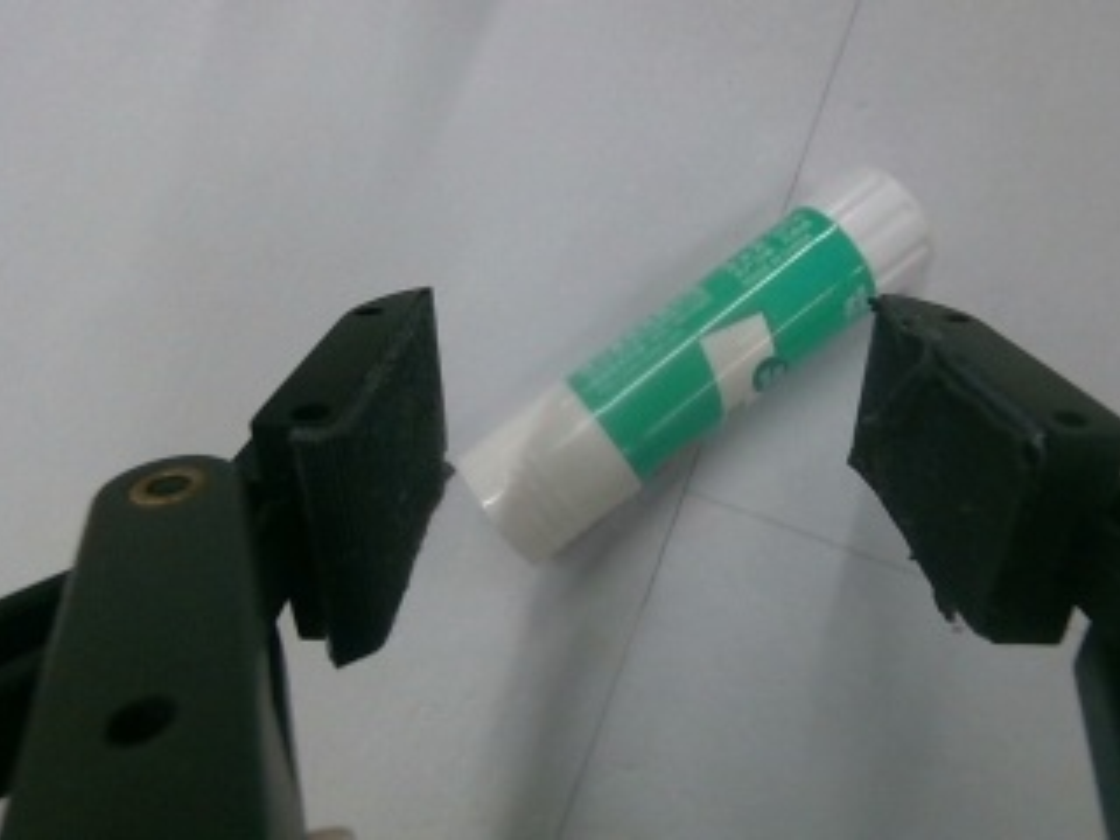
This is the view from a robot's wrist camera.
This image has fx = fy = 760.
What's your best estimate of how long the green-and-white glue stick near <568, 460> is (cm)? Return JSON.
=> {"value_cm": 9.5}
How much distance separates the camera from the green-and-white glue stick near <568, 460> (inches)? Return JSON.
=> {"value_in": 5.3}
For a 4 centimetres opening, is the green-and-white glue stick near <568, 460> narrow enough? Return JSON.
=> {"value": true}
